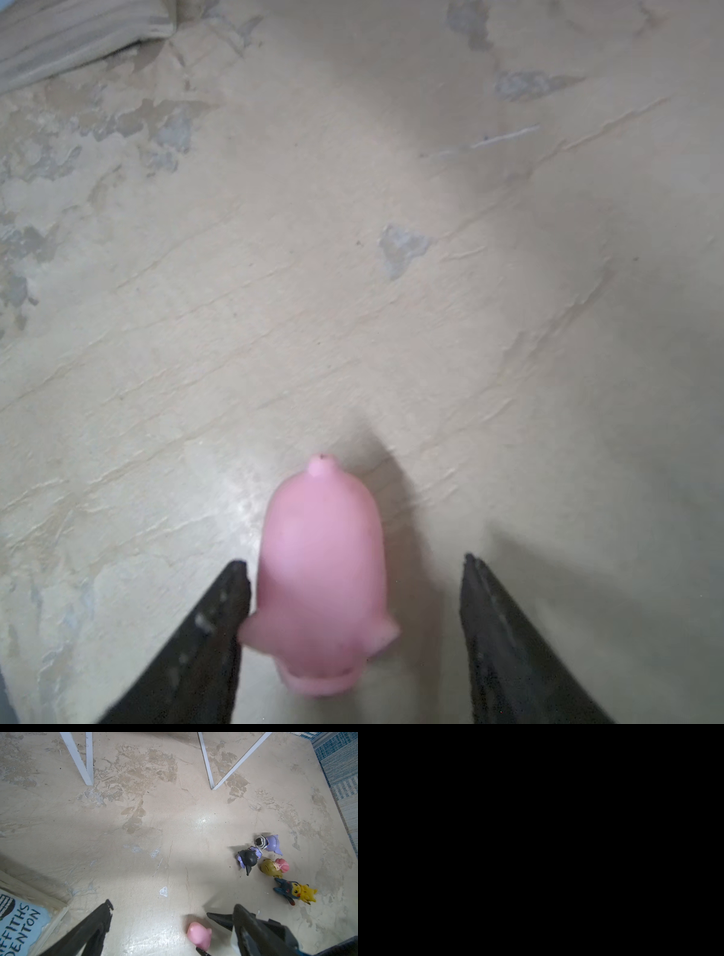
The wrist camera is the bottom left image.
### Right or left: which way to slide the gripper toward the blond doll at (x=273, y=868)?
Right.

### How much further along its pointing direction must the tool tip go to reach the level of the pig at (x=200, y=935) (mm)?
60 millimeters.

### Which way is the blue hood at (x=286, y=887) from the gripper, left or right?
Right.

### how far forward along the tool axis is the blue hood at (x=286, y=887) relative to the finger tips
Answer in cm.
15.4 centimeters.

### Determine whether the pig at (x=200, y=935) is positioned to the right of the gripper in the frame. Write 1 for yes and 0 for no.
1

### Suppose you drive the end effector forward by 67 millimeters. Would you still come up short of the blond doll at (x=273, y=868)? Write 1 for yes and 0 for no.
1

